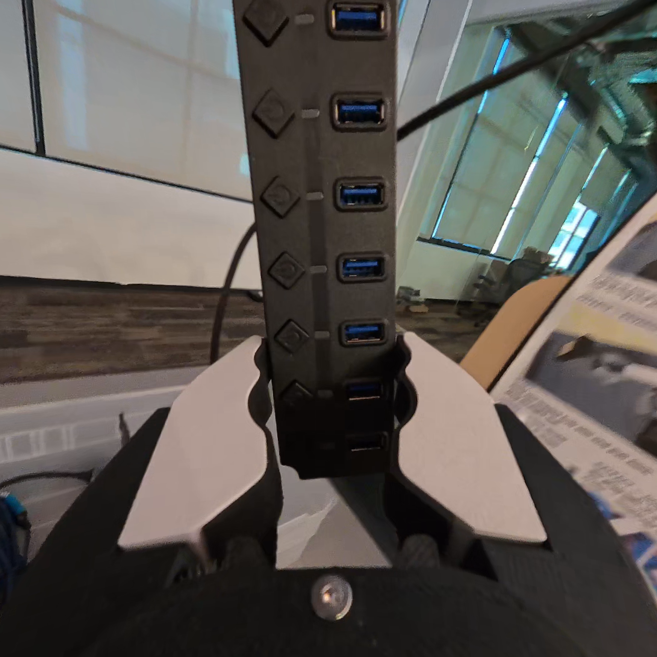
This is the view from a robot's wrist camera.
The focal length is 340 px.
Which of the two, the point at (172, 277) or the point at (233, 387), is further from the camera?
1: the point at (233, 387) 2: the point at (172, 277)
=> 2
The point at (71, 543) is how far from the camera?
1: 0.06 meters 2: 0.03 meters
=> 1
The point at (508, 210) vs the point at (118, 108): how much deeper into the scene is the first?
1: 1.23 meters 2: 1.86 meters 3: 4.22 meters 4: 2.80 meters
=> 4
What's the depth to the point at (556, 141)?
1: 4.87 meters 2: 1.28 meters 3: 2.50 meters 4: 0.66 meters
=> 1
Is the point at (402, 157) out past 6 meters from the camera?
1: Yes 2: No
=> 2
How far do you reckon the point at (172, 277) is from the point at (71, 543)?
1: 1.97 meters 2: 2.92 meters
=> 2
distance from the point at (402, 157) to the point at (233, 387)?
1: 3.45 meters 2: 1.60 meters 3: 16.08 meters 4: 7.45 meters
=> 1
